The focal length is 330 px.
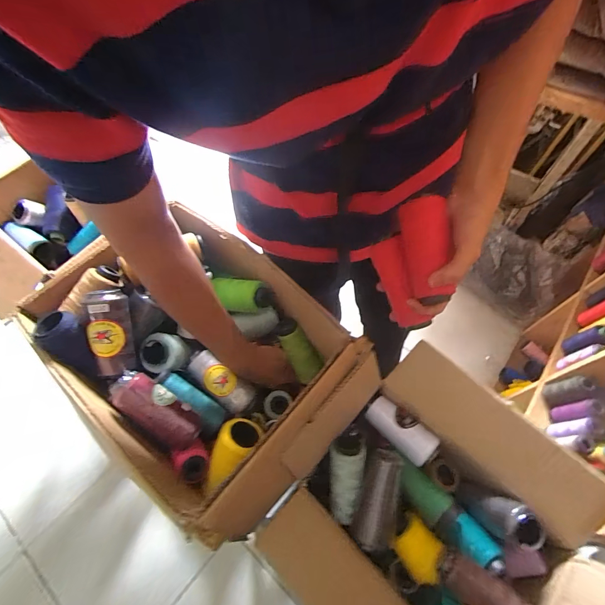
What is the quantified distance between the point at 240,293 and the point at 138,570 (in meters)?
0.881

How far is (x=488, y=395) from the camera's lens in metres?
0.438

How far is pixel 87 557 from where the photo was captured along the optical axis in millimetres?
880

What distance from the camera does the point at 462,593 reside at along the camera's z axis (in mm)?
371

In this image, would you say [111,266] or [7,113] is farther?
[111,266]

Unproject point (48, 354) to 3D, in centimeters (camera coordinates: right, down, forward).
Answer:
(-29.7, 6.1, 39.3)

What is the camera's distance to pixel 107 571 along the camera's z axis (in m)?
0.865

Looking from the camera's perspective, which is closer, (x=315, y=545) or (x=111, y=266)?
(x=315, y=545)

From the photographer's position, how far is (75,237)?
27.17 inches

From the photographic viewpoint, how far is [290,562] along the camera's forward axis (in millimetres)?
372

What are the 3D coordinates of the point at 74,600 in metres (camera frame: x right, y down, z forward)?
(-0.553, 0.724, 0.814)

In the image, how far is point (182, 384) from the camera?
463 mm

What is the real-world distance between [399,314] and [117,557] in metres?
1.026

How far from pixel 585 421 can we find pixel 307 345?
0.590 meters

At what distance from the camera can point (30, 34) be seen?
0.158m

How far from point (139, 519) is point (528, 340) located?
138.4 cm

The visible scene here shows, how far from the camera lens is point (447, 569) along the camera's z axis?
0.379m

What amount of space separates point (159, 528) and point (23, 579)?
1.094 feet

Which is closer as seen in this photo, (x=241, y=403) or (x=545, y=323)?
(x=241, y=403)

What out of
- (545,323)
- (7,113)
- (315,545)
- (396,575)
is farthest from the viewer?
(545,323)

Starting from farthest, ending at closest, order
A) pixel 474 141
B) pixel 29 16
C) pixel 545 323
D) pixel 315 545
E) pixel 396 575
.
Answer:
pixel 545 323 → pixel 396 575 → pixel 315 545 → pixel 474 141 → pixel 29 16

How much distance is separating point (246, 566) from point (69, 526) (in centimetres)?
53.1

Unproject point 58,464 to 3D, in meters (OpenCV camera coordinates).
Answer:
(-0.673, 0.447, 0.925)
